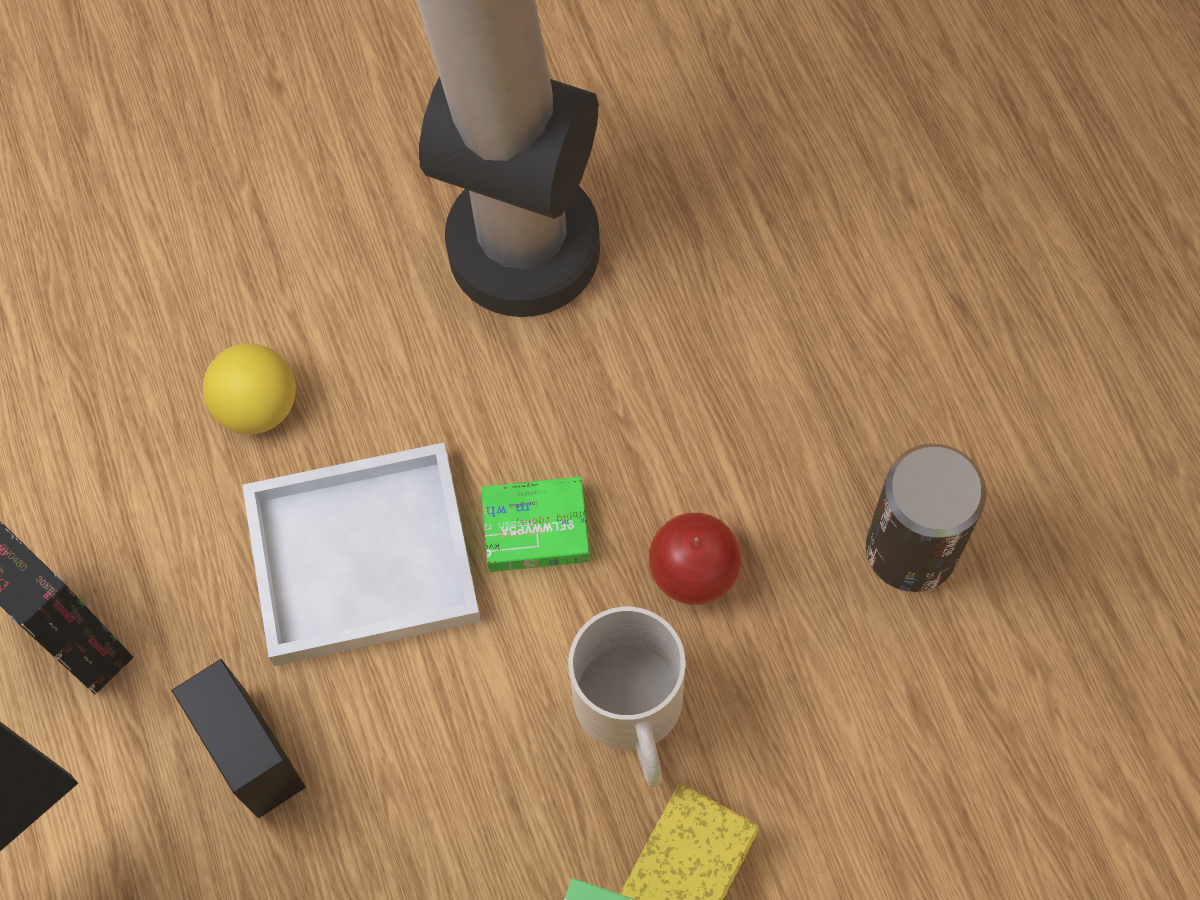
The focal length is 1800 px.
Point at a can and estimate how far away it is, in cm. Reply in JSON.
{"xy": [924, 517], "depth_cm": 116.7}
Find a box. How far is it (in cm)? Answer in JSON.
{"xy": [238, 739], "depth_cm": 116.2}
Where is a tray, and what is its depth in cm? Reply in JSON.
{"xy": [359, 554], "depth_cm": 129.3}
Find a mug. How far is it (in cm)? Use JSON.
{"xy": [628, 682], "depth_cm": 125.1}
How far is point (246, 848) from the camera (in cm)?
121.6
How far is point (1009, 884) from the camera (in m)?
1.195
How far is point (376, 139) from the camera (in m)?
1.431
